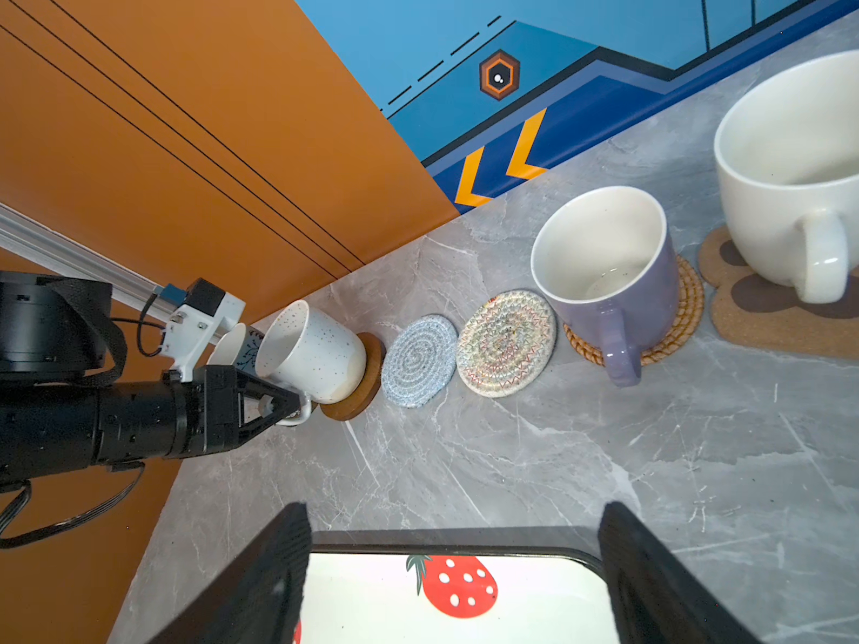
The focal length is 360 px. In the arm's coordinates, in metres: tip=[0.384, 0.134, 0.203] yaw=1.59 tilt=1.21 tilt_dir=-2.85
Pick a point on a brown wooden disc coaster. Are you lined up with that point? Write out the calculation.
Brown wooden disc coaster: pixel (365, 386)
Going straight down, the gripper lands at: (634, 571)
Gap right in the picture ≈ -0.250 m
Gap up in the picture ≈ 0.181 m
Picture right, in the arm's axes = (cos(yaw), sin(yaw)) = (cos(1.59), sin(1.59)) = (-0.019, 1.000)
Picture up, in the arm's axes = (-sin(yaw), cos(yaw)) = (-1.000, -0.019)
Move = gap right * picture right + gap up * picture up = -0.250 * (-0.019, 1.000) + 0.181 * (-1.000, -0.019) = (-0.176, -0.253) m
Goal = tip + move = (0.384, 0.134) + (-0.176, -0.253) = (0.208, -0.119) m
Length of the move = sqrt((-0.176)^2 + (-0.253)^2) = 0.308 m
Lined up (within 0.02 m)? 0.308 >= 0.02, so no
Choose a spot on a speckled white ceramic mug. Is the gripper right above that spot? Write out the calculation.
Speckled white ceramic mug: pixel (313, 350)
Going straight down, the gripper lands at: (634, 571)
Gap right in the picture ≈ -0.243 m
Gap up in the picture ≈ 0.184 m
Picture right, in the arm's axes = (cos(yaw), sin(yaw)) = (cos(1.59), sin(1.59)) = (-0.019, 1.000)
Picture up, in the arm's axes = (-sin(yaw), cos(yaw)) = (-1.000, -0.019)
Move = gap right * picture right + gap up * picture up = -0.243 * (-0.019, 1.000) + 0.184 * (-1.000, -0.019) = (-0.179, -0.246) m
Goal = tip + move = (0.384, 0.134) + (-0.179, -0.246) = (0.205, -0.112) m
Length of the move = sqrt((-0.179)^2 + (-0.246)^2) = 0.304 m
Lined up (within 0.02 m)? 0.304 >= 0.02, so no
